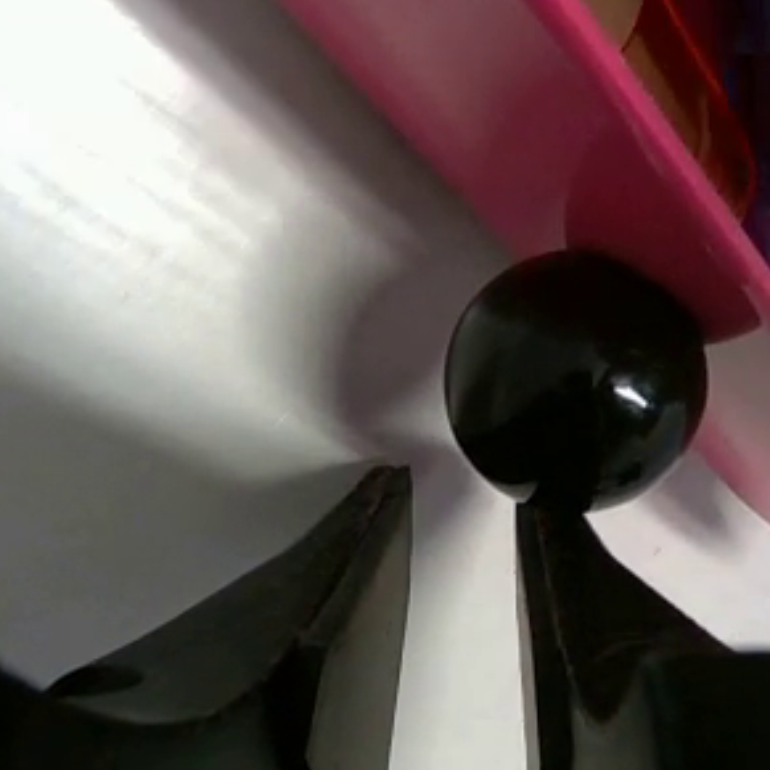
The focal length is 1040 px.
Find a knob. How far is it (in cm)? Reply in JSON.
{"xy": [578, 385], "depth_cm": 11.5}
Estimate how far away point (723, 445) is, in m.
0.162
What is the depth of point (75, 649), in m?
0.132
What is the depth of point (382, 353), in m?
0.147
